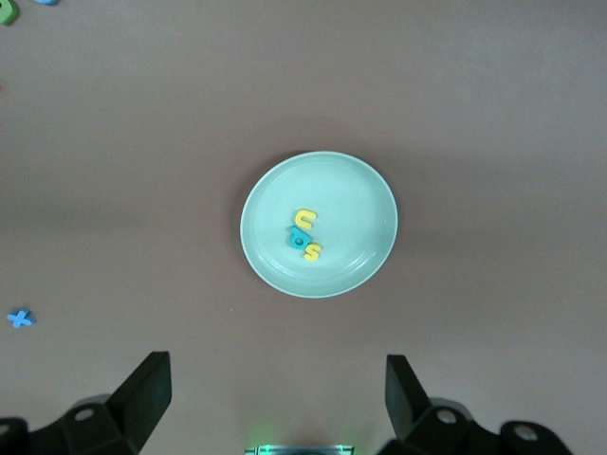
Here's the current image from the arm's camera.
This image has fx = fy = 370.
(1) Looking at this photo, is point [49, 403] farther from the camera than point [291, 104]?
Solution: Yes
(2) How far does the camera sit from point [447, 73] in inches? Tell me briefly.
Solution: It's roughly 16.8 in from the lens.
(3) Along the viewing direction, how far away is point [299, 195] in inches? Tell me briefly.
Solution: 18.1 in.
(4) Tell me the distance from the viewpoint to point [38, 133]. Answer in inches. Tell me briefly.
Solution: I'd say 16.1 in.
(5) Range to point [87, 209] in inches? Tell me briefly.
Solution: I'd say 17.6 in.
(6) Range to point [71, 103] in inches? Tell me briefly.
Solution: It's 15.8 in away.
